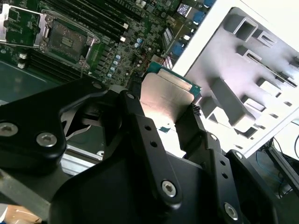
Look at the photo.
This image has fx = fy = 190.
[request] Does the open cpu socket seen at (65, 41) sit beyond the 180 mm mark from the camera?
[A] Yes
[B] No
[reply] [A]
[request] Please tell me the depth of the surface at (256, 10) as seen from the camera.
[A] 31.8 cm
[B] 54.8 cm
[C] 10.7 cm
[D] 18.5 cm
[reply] [A]
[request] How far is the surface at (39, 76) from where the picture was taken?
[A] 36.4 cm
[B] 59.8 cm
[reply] [A]
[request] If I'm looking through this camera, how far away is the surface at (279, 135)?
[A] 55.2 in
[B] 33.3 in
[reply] [A]
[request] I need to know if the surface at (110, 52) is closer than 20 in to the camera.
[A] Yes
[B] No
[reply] [A]
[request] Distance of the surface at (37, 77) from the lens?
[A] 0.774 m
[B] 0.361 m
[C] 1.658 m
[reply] [B]
